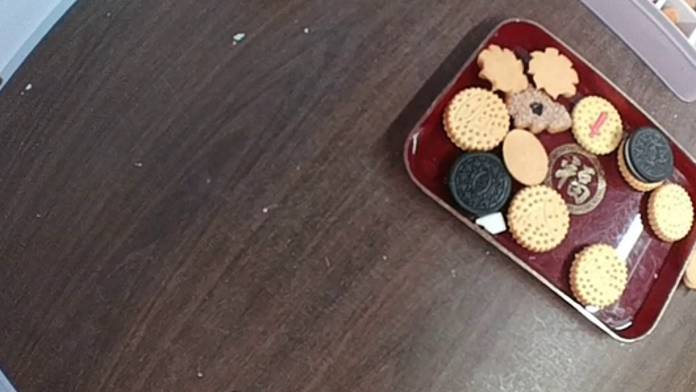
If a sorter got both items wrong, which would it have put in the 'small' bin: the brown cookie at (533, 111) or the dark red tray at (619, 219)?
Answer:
The dark red tray
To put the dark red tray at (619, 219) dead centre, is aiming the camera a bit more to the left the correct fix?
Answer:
No
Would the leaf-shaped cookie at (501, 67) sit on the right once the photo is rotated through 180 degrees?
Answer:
No
